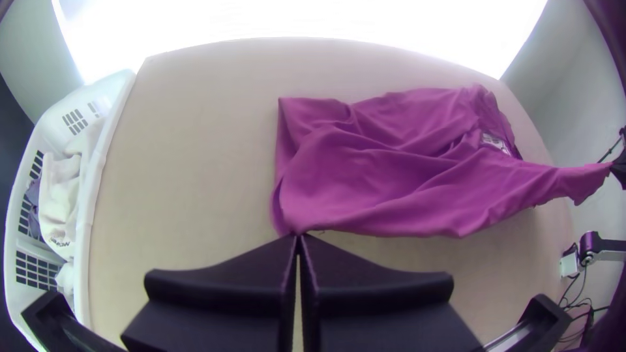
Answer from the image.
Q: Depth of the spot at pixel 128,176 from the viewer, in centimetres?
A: It's roughly 23.4 cm from the lens.
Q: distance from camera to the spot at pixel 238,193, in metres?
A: The spot at pixel 238,193 sits about 0.241 m away.
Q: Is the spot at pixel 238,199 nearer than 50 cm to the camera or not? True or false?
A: True
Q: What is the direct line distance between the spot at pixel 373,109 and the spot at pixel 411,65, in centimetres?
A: approx 25.7 cm
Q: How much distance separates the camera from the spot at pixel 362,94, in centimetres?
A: About 34.2 cm.
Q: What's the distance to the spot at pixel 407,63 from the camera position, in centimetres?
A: It's roughly 42.2 cm from the lens.
